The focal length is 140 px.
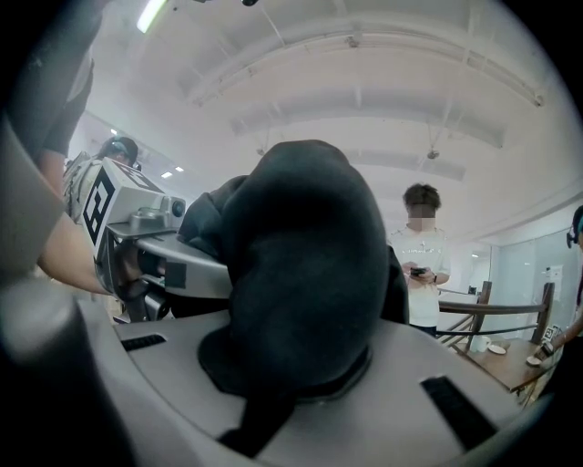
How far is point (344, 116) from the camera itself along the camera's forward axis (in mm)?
2044

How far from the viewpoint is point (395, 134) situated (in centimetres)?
201.0

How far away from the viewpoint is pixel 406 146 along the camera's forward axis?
2.168 m

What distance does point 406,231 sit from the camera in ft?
2.702

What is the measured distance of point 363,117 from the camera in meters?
1.924

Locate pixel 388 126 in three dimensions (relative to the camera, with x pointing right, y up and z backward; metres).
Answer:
(1.797, 1.963, -1.905)

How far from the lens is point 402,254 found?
0.788 metres

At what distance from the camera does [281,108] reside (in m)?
2.202

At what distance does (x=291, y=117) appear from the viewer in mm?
2372

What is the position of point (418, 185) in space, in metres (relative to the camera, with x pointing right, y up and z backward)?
(0.801, 0.288, -0.674)

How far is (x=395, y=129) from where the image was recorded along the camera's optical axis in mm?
1911

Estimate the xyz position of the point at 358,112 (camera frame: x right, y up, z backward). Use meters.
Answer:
(1.171, 2.108, -1.872)
